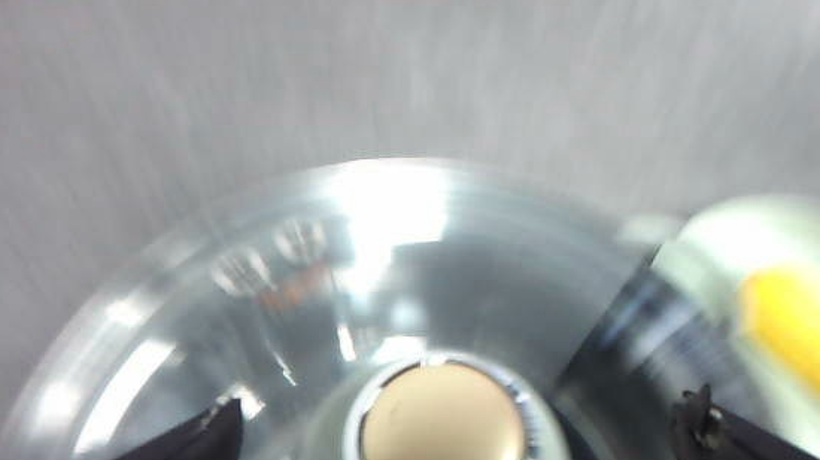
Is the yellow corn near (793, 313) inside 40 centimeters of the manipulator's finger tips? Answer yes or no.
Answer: yes
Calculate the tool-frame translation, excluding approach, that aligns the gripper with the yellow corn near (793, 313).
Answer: right 18.1 centimeters and down 7.5 centimeters
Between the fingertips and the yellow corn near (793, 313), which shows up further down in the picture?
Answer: the fingertips
